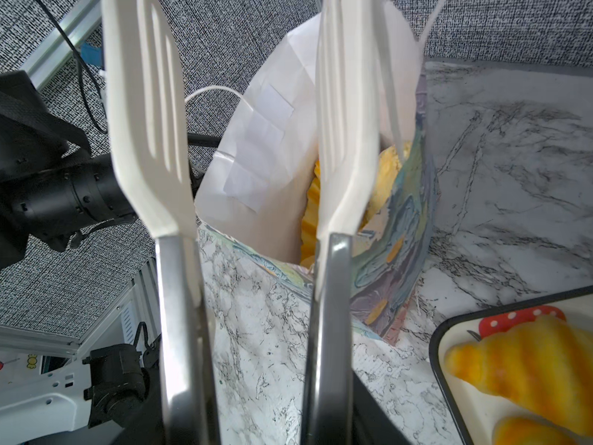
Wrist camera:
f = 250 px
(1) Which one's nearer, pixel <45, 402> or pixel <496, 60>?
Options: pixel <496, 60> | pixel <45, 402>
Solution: pixel <45, 402>
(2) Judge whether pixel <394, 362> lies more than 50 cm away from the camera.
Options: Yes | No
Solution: No
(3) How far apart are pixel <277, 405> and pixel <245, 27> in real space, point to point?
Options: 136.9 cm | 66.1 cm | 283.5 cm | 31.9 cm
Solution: 66.1 cm
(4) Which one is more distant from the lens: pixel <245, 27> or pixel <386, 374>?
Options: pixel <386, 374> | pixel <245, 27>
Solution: pixel <245, 27>
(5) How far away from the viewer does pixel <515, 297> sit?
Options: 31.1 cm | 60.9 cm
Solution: 31.1 cm
